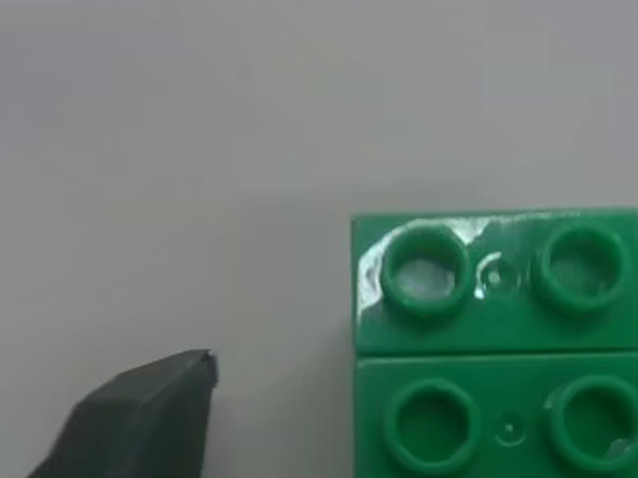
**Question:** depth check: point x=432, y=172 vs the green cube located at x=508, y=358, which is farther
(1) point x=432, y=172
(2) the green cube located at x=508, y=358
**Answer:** (1)

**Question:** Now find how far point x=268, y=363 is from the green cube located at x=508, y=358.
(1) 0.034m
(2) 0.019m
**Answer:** (1)

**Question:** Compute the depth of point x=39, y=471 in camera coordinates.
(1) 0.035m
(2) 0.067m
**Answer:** (2)

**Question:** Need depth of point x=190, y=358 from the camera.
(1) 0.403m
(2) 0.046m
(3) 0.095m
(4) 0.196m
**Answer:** (3)

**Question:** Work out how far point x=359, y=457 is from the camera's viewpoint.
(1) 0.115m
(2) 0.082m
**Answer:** (2)

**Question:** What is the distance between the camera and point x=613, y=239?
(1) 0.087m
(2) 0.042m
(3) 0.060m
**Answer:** (1)

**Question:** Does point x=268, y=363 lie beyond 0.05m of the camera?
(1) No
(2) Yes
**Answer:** (2)

